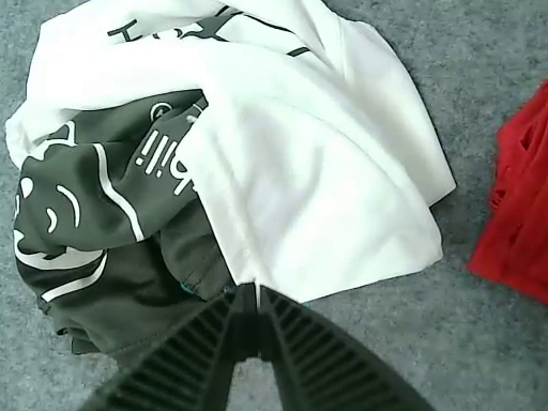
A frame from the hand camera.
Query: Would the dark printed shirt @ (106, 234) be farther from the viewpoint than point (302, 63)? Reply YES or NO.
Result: NO
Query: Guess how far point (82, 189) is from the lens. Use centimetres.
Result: 20.8 centimetres
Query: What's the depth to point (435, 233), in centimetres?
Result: 23.3 centimetres
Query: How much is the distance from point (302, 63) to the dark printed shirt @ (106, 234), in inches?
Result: 4.8 inches
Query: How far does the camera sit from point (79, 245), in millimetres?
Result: 205 millimetres
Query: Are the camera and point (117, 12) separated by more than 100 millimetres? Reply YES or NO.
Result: YES
